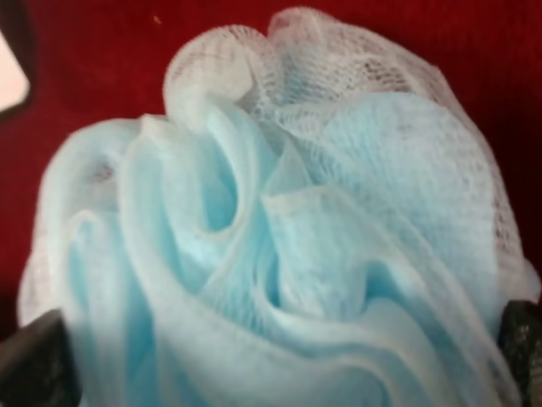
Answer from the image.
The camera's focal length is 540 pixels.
Query: Work out how far the spot at column 64, row 48 is from the camera's viewpoint. Measure in mm.
Result: 195
Query: depth of the spot at column 12, row 36
Measure in mm.
Result: 195
Query: Let me know the depth of the spot at column 341, row 17. Measure in mm.
Result: 182
Query: Say the depth of the spot at column 36, row 128. Measure in mm.
Result: 203
Query: What's the distance from my viewpoint to the spot at column 69, row 338? Measure in mm.
Result: 102
Query: Depth estimate for the spot at column 399, row 44, please. Measure in mm.
Result: 182
Query: Tell me the distance between the camera and the spot at column 67, row 93. Measure in mm.
Result: 198
